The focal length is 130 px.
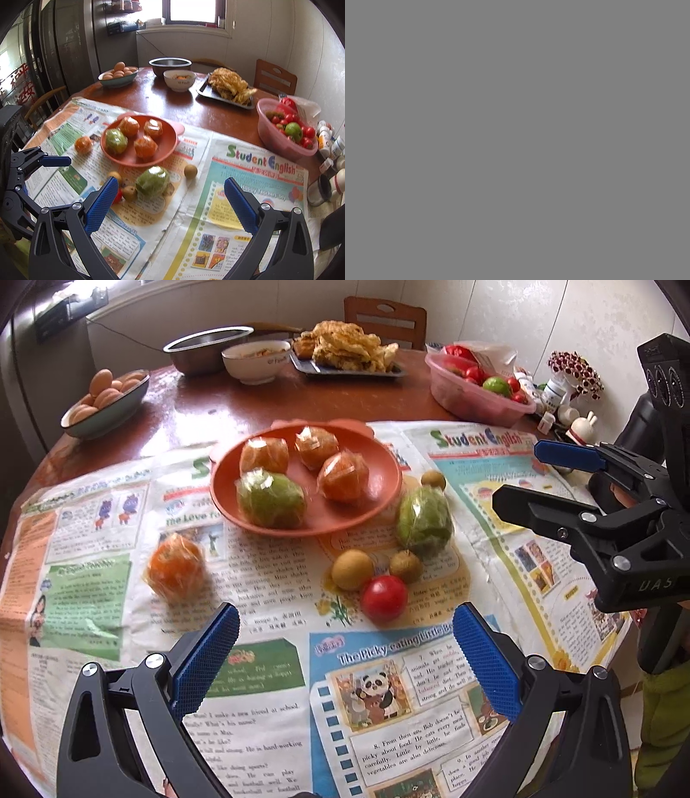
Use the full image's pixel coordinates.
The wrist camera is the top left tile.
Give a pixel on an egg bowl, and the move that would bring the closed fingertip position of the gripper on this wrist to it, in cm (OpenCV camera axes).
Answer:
[118, 75], offset (-21.2, -30.7, 32.7)

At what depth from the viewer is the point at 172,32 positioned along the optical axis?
2.977ft

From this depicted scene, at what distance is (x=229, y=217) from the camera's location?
0.165 m

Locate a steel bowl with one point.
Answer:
(170, 64)

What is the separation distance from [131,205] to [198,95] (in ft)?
1.272

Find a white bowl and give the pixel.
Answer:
[180,79]

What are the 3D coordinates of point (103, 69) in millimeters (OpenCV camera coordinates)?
(-508, -555, 793)

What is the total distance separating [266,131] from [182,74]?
36.7cm

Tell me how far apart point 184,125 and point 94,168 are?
221 mm

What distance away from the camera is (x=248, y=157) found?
236 mm

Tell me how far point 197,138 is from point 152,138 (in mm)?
93

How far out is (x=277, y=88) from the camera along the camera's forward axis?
751 millimetres

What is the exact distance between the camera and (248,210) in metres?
0.066

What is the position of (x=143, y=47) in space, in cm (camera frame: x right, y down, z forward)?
(-27.6, -95.1, 106.3)

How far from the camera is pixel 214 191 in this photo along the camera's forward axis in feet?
0.649

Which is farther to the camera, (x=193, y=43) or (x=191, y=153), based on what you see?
(x=193, y=43)

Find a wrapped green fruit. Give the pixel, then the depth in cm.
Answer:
[152,182], 16.8 cm

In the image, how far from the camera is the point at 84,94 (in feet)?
1.548

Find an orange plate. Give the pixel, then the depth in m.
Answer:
(170, 140), 0.254 m

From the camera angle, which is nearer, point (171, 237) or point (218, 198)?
point (171, 237)

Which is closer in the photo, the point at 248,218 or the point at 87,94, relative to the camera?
the point at 248,218

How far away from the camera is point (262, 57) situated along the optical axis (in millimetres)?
798
